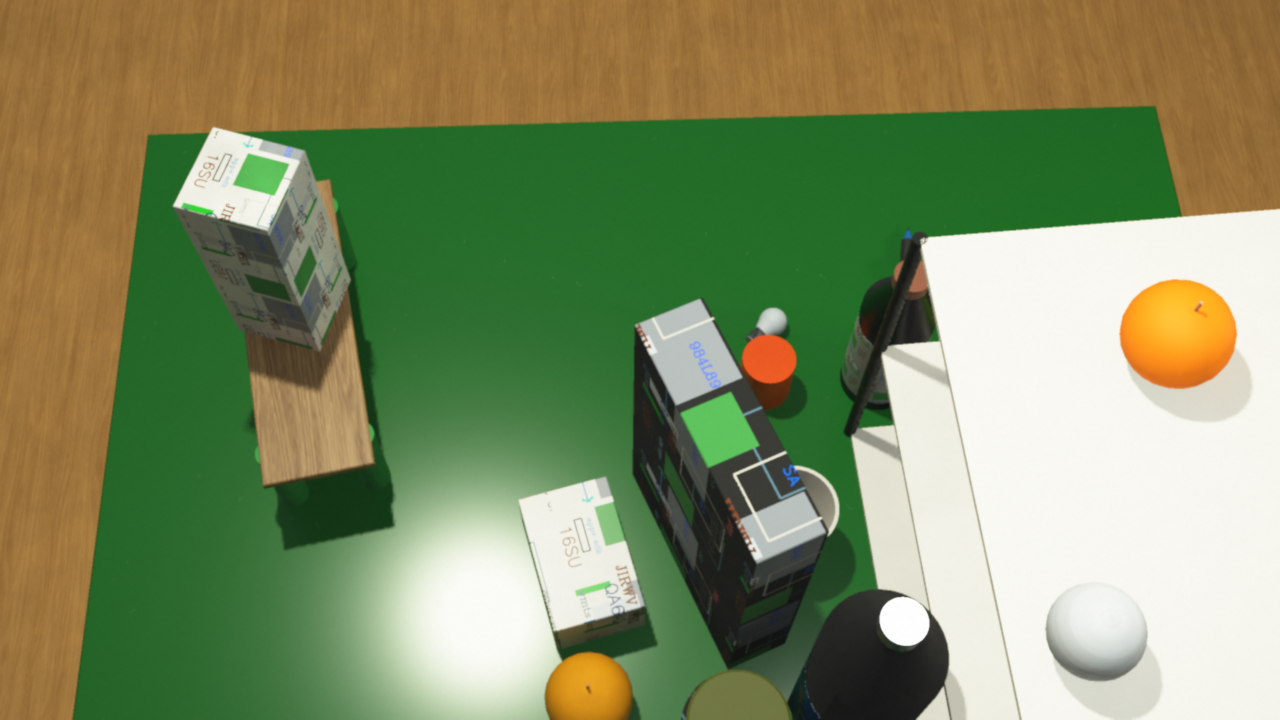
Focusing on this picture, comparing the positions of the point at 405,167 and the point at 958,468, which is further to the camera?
the point at 405,167

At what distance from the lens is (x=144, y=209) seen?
1.37 meters

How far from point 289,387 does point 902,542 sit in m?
0.54

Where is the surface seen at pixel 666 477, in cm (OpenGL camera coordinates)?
(2.1, -9.1, -111.0)

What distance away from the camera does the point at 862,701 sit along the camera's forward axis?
3.065ft

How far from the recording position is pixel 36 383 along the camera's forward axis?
77.36 inches

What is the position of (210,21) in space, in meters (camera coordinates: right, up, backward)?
(-0.672, 0.530, -2.237)

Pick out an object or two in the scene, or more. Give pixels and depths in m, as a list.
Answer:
- bottle [873, 661]: 0.913 m

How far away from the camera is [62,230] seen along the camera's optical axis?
2.07 m

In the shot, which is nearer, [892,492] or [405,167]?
[892,492]

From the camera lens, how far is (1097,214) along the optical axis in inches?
54.37

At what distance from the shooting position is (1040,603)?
864 millimetres

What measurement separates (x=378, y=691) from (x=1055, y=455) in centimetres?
58.8

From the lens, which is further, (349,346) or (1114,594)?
(349,346)

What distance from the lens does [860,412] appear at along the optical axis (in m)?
1.23

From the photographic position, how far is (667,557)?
4.026 feet

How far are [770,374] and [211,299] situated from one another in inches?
20.65

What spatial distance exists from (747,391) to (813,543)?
0.11 m
